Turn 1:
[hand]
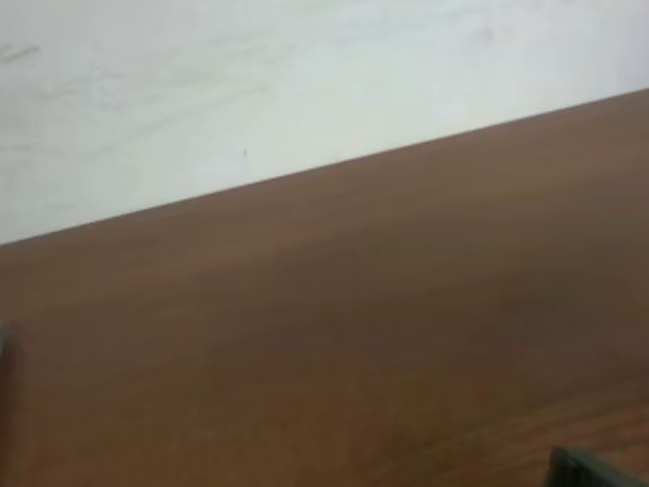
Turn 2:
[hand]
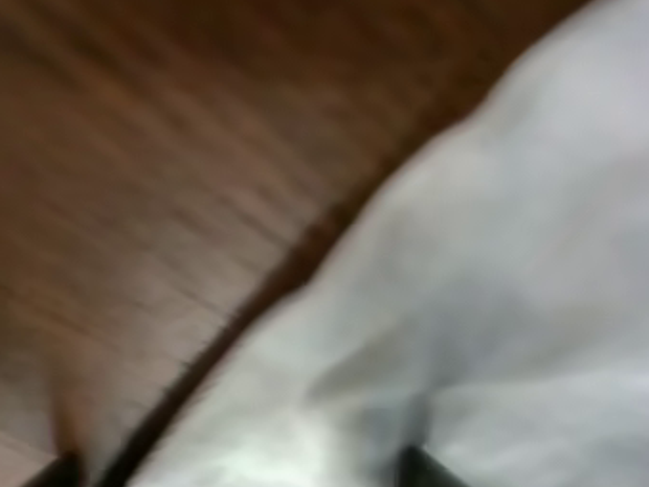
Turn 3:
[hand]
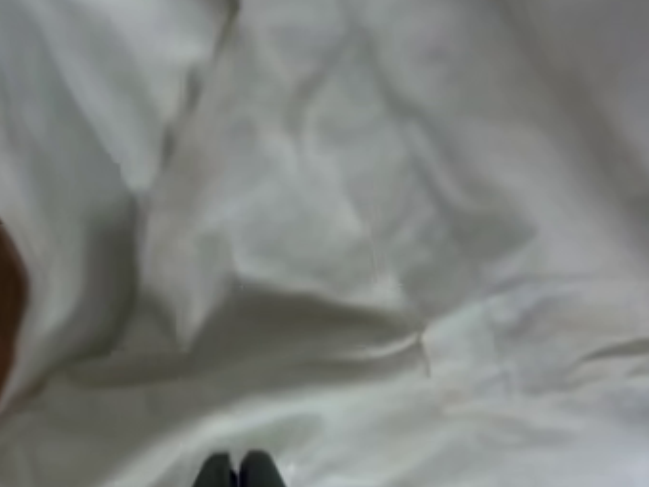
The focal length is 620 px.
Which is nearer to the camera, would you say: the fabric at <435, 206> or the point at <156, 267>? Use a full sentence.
From the camera's viewpoint, the closer of the fabric at <435, 206> and the point at <156, 267> is the point at <156, 267>.
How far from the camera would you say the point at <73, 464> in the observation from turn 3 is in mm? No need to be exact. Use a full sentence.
The scene depth at the point at <73, 464> in the observation from turn 3 is 165 millimetres.
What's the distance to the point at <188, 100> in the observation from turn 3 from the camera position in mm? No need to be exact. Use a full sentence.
The scene depth at the point at <188, 100> in the observation from turn 3 is 150 millimetres.
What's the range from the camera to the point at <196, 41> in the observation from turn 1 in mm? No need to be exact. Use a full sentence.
The distance from the camera to the point at <196, 41> in the observation from turn 1 comes out to 568 millimetres.
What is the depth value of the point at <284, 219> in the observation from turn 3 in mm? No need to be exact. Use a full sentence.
The z-distance from the camera to the point at <284, 219> in the observation from turn 3 is 169 millimetres.
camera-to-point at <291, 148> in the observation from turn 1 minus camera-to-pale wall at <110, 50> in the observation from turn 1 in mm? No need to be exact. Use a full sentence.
Relative to the camera, the point at <291, 148> in the observation from turn 1 is deeper than the pale wall at <110, 50> in the observation from turn 1 by 100 millimetres.
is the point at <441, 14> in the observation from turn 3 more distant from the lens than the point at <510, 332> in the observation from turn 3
nope
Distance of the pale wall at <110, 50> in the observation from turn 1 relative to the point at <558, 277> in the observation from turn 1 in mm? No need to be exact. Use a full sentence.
The distance from the point at <558, 277> in the observation from turn 1 to the pale wall at <110, 50> in the observation from turn 1 is 413 millimetres.
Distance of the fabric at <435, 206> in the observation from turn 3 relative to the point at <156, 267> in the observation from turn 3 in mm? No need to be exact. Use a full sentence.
In the real scene, the point at <156, 267> in the observation from turn 3 and the fabric at <435, 206> in the observation from turn 3 are separated by 83 millimetres, point to point.
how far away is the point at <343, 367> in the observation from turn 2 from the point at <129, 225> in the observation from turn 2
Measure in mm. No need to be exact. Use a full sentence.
The straight-line distance between the point at <129, 225> in the observation from turn 2 and the point at <343, 367> in the observation from turn 2 is 34 millimetres.
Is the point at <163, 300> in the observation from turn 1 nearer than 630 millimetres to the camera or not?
yep
